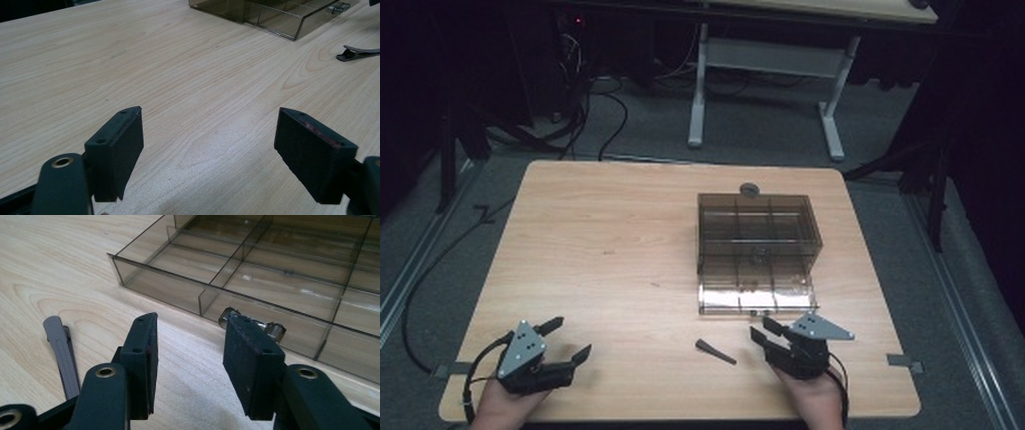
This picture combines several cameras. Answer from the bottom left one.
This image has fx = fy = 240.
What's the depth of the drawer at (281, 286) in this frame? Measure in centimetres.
About 17.8 cm.

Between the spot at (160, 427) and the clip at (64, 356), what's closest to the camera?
The spot at (160, 427).

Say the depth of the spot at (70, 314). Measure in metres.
About 0.181 m.

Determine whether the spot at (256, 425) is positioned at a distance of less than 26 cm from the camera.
Yes.

